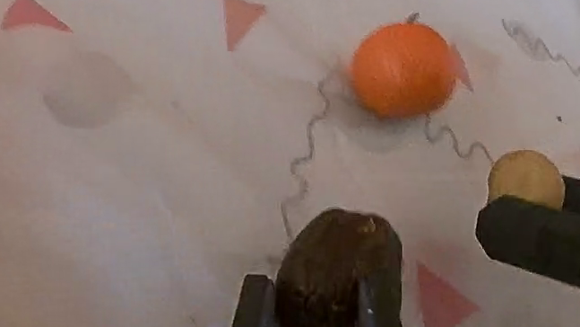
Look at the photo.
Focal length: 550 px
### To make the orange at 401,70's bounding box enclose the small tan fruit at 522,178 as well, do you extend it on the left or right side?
right

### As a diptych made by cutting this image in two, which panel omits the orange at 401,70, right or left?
left

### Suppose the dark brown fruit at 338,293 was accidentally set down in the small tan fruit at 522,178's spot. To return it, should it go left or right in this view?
left

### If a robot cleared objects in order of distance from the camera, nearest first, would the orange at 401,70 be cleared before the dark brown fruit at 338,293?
no

